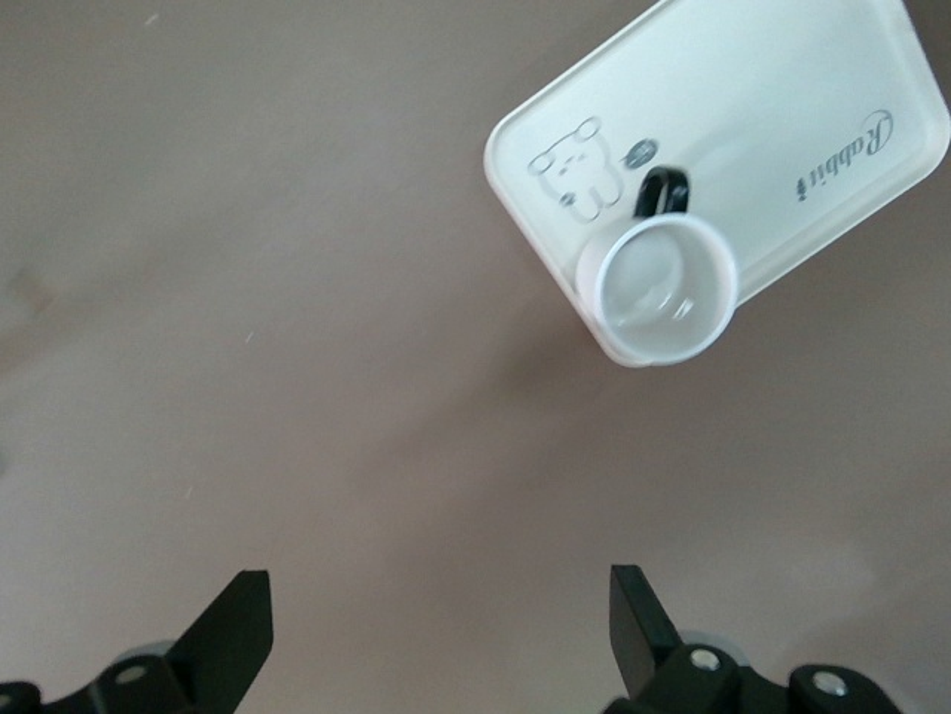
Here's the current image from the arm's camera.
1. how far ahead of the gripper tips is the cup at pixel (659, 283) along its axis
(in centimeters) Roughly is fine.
The cup at pixel (659, 283): 30 cm.
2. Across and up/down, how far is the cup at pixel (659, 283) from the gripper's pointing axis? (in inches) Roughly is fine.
You'd move 6 in right and 4 in up.
